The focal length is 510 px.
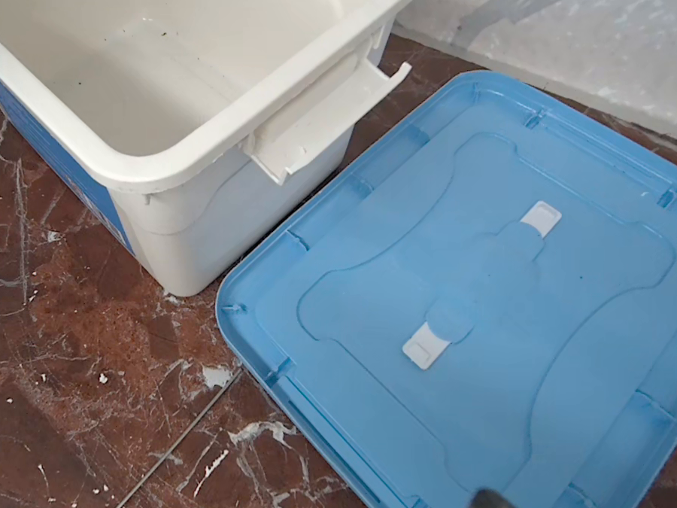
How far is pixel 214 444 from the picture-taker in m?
0.32

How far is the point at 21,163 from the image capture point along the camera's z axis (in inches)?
15.61

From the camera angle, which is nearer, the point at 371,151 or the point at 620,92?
the point at 371,151

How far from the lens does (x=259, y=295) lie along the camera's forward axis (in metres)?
0.37

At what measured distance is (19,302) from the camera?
338mm

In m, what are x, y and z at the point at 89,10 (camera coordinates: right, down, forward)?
(-0.240, -0.223, 0.441)

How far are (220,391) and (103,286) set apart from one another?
0.12 metres

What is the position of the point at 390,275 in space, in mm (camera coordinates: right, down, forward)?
(32, 14, 390)

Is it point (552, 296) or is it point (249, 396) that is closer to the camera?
point (249, 396)

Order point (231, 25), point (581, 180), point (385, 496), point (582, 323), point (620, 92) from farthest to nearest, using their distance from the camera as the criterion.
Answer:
point (620, 92) > point (581, 180) > point (231, 25) > point (582, 323) > point (385, 496)

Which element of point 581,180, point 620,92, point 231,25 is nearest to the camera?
point 231,25

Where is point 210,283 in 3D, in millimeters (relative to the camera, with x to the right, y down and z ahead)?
(-97, 21, 371)

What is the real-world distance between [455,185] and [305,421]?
0.710ft

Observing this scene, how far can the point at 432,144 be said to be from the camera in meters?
0.46

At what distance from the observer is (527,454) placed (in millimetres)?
349

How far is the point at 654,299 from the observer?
41.4 cm

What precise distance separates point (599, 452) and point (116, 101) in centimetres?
43.6

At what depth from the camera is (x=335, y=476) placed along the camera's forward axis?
327 millimetres

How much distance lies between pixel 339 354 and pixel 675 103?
1.232ft

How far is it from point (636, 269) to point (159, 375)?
0.34 meters

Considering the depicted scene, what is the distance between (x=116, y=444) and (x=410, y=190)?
28.1 centimetres

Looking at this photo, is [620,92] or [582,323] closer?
[582,323]

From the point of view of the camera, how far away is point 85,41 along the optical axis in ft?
1.49
